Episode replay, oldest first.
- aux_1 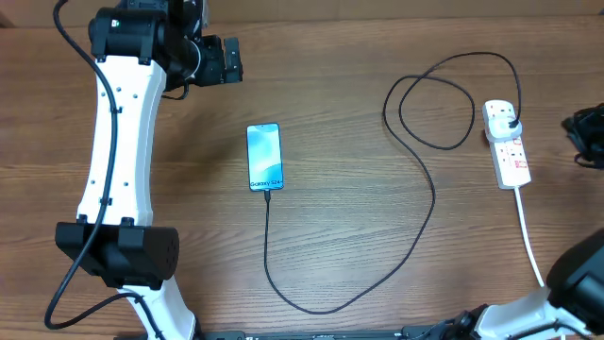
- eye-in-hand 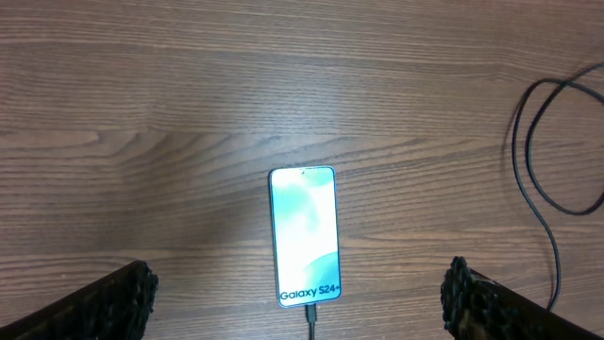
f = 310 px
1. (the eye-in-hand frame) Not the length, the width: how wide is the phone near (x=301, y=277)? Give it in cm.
The width across the phone near (x=301, y=277) works out to 7.4 cm.
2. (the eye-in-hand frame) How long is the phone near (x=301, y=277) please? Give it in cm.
The maximum extent of the phone near (x=301, y=277) is roughly 15.6 cm.
